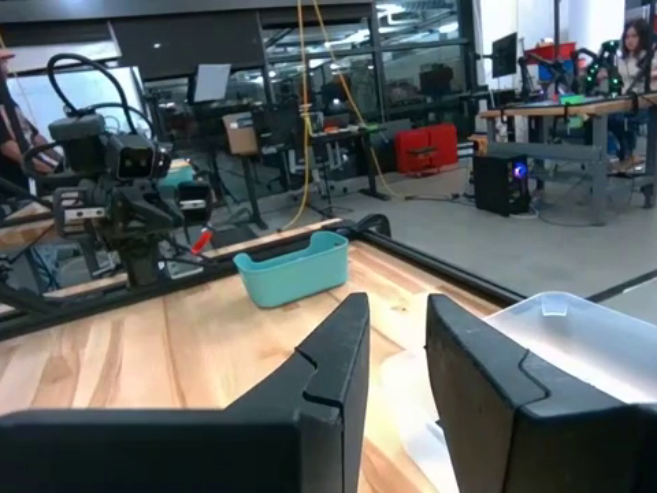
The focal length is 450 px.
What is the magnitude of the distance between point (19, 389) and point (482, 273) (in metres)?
2.541

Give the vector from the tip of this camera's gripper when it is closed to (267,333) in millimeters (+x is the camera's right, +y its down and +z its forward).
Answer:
(-90, 86, 431)

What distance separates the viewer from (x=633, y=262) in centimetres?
247.3

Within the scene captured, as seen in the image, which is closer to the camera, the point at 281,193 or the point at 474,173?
the point at 474,173

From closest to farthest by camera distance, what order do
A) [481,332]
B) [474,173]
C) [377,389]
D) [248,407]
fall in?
[248,407] < [481,332] < [377,389] < [474,173]

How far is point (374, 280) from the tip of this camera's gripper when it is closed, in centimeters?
53.0

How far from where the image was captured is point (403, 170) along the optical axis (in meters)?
5.352

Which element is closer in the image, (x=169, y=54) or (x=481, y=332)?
(x=481, y=332)

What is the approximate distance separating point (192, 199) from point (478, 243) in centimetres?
291.4

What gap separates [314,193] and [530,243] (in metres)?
2.396

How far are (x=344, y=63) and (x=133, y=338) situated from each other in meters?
4.506

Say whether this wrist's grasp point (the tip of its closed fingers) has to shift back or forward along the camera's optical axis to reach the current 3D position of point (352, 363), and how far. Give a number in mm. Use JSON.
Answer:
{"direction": "back", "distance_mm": 37}

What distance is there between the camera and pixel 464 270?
0.579 m

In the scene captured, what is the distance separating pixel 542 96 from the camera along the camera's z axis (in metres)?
3.491

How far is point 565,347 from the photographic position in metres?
0.371

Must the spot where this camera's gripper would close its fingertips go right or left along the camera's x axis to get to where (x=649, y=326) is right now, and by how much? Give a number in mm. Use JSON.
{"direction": "right", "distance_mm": 213}

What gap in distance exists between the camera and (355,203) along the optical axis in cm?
489.6

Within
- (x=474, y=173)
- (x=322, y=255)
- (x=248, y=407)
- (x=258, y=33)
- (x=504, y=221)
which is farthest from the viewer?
(x=258, y=33)

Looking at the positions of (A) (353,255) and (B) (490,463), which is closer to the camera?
(B) (490,463)

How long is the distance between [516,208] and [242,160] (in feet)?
7.785

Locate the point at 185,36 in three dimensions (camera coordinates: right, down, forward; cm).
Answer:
(-125.5, -185.7, 400.8)

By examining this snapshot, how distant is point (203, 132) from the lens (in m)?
3.926

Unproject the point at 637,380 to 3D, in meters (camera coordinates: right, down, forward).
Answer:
(0.233, 0.101, 0.318)

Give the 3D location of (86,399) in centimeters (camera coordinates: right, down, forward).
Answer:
(-24.3, 15.4, 46.8)

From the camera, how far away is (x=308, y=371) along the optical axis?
0.069 metres

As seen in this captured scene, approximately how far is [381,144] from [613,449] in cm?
530.2

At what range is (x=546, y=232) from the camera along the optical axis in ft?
10.497
